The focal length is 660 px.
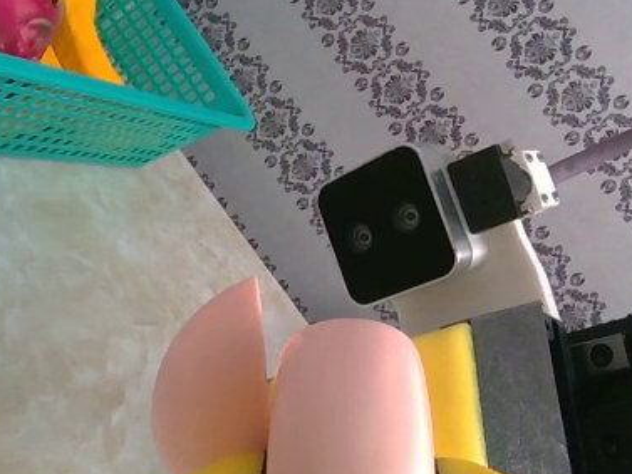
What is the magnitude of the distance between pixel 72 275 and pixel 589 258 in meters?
0.484

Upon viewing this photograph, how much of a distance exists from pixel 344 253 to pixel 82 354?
0.249 meters

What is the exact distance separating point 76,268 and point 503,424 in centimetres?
37.6

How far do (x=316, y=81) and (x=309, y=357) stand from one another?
0.662 m

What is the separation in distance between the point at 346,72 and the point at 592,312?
1.171 feet

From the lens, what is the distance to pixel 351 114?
710 mm

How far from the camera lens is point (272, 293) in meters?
0.641

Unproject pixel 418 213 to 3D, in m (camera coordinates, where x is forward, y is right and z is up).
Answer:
(0.192, 0.030, 0.007)

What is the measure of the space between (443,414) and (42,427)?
0.292 metres

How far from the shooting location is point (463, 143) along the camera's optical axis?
677 mm

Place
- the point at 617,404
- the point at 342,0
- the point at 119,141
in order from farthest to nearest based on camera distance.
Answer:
the point at 342,0, the point at 119,141, the point at 617,404

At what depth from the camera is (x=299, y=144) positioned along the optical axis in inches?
28.83

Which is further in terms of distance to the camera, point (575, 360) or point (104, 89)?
point (104, 89)

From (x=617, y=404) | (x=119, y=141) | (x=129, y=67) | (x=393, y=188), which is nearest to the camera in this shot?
(x=617, y=404)

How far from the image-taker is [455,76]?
67.1 centimetres

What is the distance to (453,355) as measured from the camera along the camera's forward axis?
0.113 meters

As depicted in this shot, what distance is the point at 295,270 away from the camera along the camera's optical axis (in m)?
0.752

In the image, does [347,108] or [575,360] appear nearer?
[575,360]

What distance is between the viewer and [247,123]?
555 millimetres

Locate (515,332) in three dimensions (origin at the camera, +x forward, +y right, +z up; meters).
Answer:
(0.131, 0.040, -0.019)

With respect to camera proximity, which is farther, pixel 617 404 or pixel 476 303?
pixel 476 303

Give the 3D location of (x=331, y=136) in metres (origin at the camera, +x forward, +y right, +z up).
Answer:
(0.720, 0.017, 0.109)

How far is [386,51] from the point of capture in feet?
2.262
